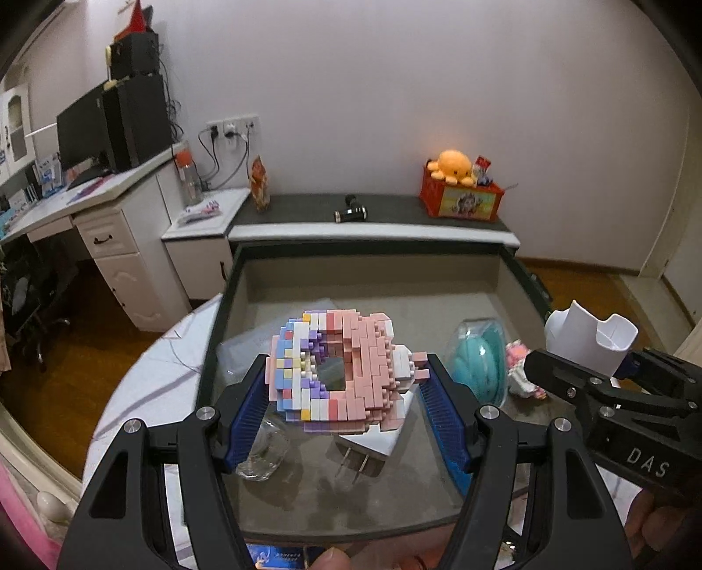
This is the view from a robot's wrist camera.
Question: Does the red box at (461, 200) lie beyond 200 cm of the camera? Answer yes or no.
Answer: No.

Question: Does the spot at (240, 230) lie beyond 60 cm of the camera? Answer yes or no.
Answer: Yes.

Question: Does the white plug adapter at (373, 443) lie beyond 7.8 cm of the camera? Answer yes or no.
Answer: Yes.

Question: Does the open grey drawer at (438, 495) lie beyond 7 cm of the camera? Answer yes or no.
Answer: Yes.

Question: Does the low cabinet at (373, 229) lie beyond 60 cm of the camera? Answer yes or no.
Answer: Yes.

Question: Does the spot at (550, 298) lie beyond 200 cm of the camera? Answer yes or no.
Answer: No.

